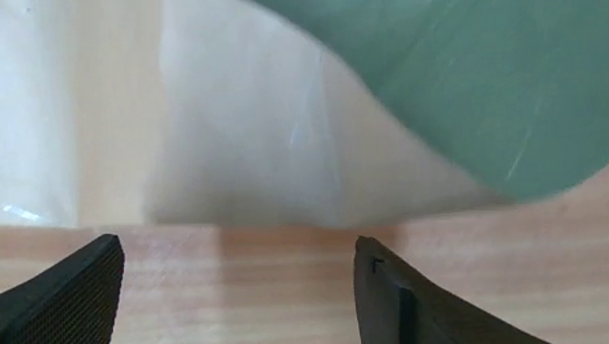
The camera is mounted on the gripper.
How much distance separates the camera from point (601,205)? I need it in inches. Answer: Maybe 7.6 in.
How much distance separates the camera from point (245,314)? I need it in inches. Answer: Maybe 7.9 in.
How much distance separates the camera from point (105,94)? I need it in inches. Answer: Maybe 7.8 in.
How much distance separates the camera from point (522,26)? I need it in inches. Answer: Maybe 7.5 in.
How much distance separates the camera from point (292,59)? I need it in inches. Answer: Maybe 7.6 in.
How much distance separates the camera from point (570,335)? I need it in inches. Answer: Maybe 7.7 in.
